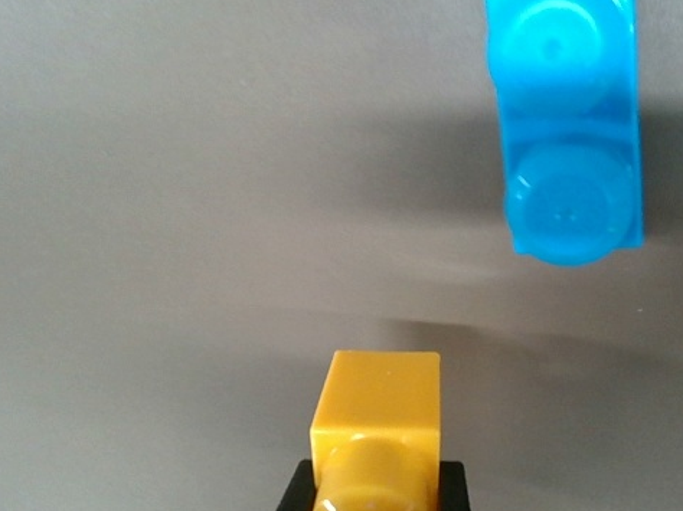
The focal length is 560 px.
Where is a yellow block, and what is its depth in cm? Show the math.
Position in the image: (376, 416)
Endpoints: (316, 486), (437, 486)
Size in pixels = 437 − 316 = 121 px
Physical size ≈ 2.9 cm
Depth = focal length × physical size ÷ size in pixels = 560 × 2.9 ÷ 121 = 13.4 cm
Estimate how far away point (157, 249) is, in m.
0.223
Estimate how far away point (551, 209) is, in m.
0.117
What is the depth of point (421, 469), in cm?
13.2
